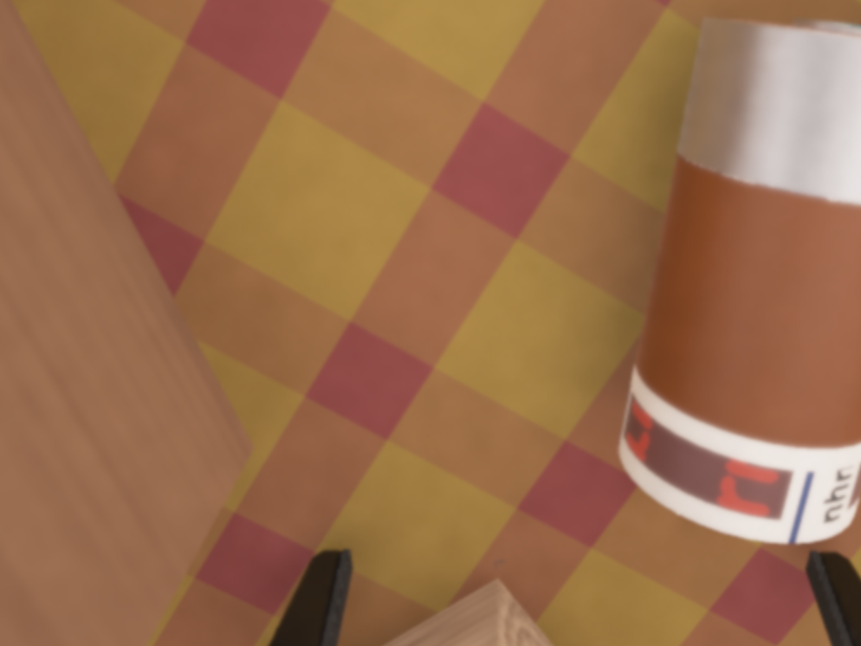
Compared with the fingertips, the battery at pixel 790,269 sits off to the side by 2.1 centimetres to the right.
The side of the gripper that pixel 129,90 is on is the left.
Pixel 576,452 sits 1.9 centimetres from the gripper's fingertips.
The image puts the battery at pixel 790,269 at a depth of 9.4 centimetres.
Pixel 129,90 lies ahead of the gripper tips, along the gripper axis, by 2.0 centimetres.
